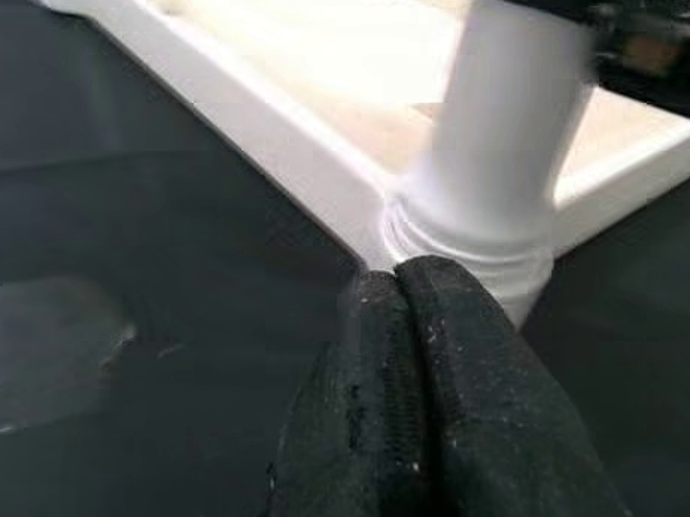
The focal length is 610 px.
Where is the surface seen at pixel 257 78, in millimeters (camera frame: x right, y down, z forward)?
(-39, -80, 267)

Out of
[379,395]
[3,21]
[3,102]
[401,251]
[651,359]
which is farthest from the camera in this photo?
[3,21]

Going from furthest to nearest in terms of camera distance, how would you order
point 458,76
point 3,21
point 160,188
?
point 3,21
point 160,188
point 458,76

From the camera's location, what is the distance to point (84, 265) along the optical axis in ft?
0.682

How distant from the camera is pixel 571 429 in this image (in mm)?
62

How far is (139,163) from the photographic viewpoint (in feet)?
0.852

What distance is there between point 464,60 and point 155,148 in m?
0.162

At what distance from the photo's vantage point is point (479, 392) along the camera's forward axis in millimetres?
64

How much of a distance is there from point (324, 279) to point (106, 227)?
3.24 inches

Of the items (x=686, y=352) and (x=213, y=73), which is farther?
(x=213, y=73)

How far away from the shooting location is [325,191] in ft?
0.778

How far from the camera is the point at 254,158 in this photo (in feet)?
0.889

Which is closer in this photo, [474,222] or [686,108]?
[686,108]

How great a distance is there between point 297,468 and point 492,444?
20 millimetres

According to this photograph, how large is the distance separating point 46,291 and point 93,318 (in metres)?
0.019

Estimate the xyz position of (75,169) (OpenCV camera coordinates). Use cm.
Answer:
(-10.9, -3.6, 24.9)

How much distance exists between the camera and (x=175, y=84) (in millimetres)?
309

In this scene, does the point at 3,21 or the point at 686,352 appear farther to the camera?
the point at 3,21

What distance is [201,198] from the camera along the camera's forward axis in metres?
0.247

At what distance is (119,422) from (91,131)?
155mm

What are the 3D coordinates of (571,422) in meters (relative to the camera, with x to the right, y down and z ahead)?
(0.024, 0.017, 0.063)

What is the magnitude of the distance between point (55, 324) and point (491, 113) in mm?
141

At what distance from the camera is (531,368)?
0.067 m
